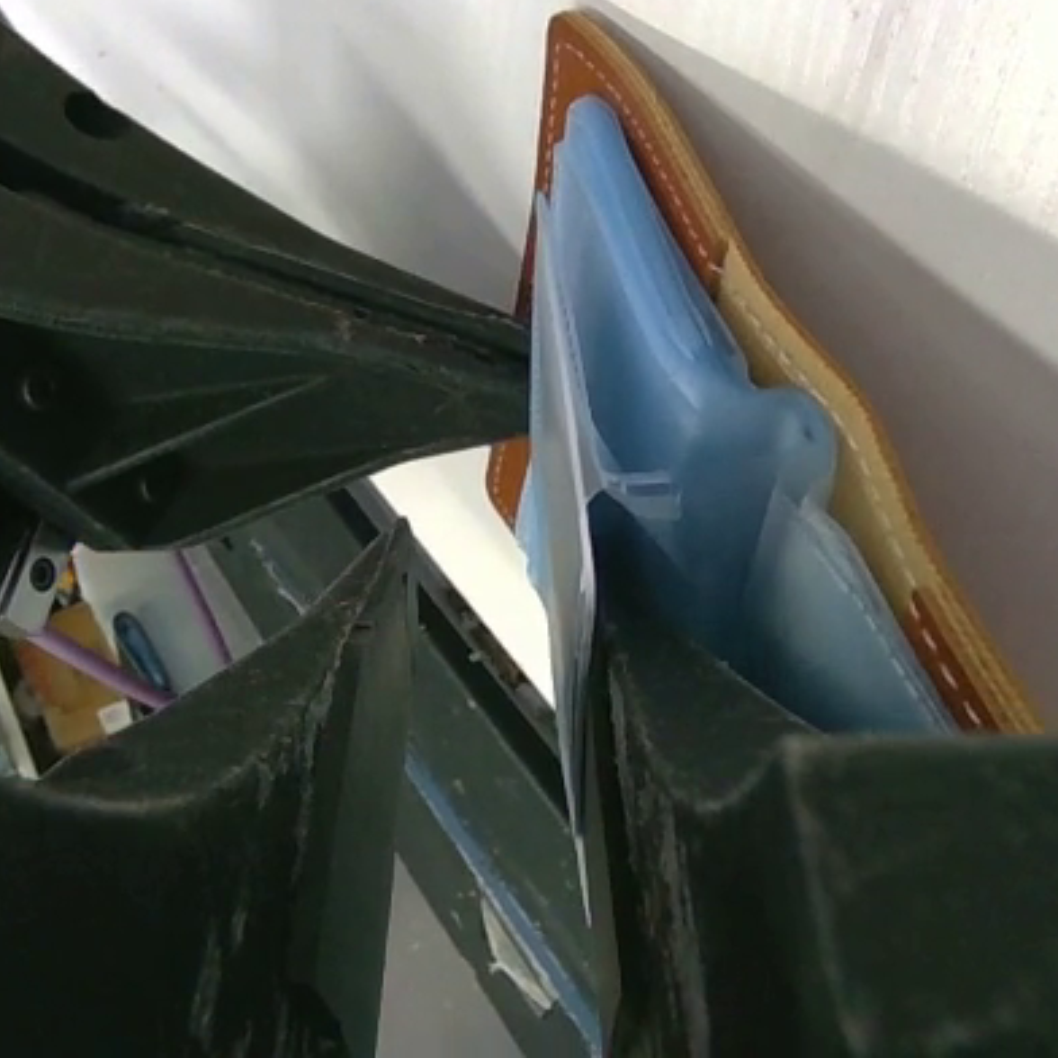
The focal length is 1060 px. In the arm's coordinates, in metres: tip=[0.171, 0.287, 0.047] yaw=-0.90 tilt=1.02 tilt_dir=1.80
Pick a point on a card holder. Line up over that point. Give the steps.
Card holder: at (937, 638)
Where the gripper would land: (678, 479)
Error right in the picture ≈ 0.062 m
Error up in the picture ≈ 0.021 m (measured parallel to the ground, though from here the point appears below the landing spot)
Picture right, in the arm's axes = (cos(yaw), sin(yaw)) = (cos(-0.90), sin(-0.90)) = (0.622, -0.783)
Picture up, in the arm's axes = (-sin(yaw), cos(yaw)) = (0.783, 0.622)
Move = error right · picture right + error up · picture up = 0.062 · (0.622, -0.783) + 0.021 · (0.783, 0.622) = (0.055, -0.035) m
New position = tip + move = (0.171, 0.287) + (0.055, -0.035) = (0.226, 0.252) m
Distance to move = √(0.055² + (-0.035)²) = 0.065 m
Lined up to begin with (within 0.02 m)? 0.065 ≥ 0.02, so no
